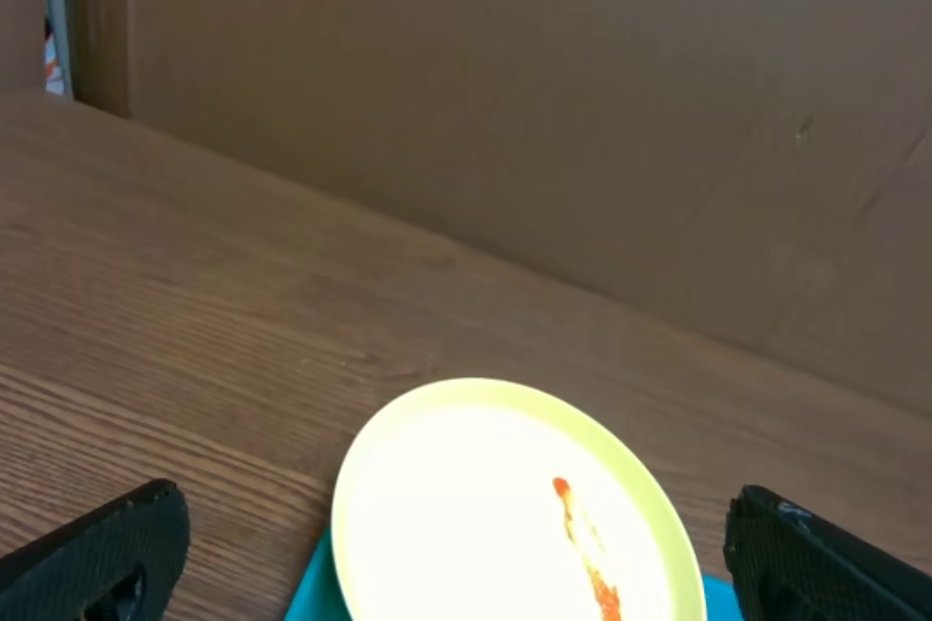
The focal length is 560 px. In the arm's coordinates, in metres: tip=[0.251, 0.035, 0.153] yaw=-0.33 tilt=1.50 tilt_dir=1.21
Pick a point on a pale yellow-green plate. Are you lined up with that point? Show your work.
Pale yellow-green plate: pixel (458, 549)
Where the gripper would land if lowered vertically: below the image
Gap right in the image ≈ 0.054 m
Gap up in the image ≈ 0.113 m
Image right, in the arm's axes = (cos(yaw), sin(yaw)) = (cos(-0.33), sin(-0.33)) = (0.946, -0.324)
Image up, in the arm's axes = (-sin(yaw), cos(yaw)) = (0.324, 0.946)
Move = gap right · image right + gap up · image up = 0.054 · (0.946, -0.324) + 0.113 · (0.324, 0.946) = (0.088, 0.089) m
New position = tip + move = (0.251, 0.035) + (0.088, 0.089) = (0.339, 0.124) m
Distance to move = √(0.088² + 0.089²) = 0.125 m
Lined up (within 0.02 m)? 0.125 ≥ 0.02, so no
